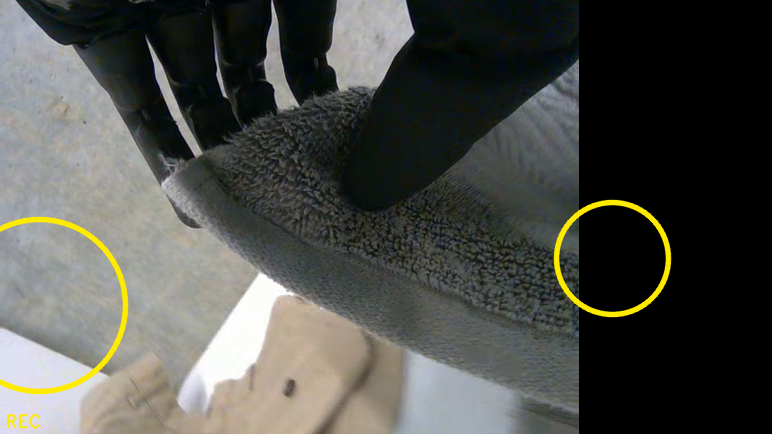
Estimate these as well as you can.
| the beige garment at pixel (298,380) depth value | 31.5 cm |
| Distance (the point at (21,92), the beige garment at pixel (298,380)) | 54.6 cm |
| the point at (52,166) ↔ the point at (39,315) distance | 23.2 cm |
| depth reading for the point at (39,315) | 54.9 cm |
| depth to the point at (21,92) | 50.5 cm |
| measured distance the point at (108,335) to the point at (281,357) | 37.6 cm |
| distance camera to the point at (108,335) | 58.7 cm |
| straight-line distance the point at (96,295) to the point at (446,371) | 53.4 cm |
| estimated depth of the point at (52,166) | 53.0 cm |
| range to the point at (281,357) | 35.9 cm |
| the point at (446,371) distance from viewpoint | 25.1 cm |
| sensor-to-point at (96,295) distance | 57.3 cm |
